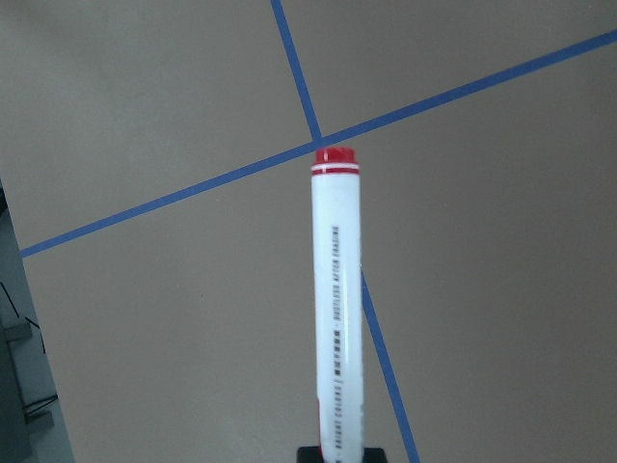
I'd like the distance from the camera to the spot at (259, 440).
Approx. 0.478 metres.

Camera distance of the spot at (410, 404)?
Approx. 0.437 metres.

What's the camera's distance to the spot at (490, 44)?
Approx. 0.411 metres.

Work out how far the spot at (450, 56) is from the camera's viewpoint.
Approx. 0.420 metres.

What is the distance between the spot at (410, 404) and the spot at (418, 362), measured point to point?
Approx. 0.043 metres.

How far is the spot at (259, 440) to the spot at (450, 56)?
Approx. 0.433 metres.

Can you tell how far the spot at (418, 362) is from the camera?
Approx. 0.434 metres.

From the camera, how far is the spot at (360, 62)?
Approx. 0.441 metres.

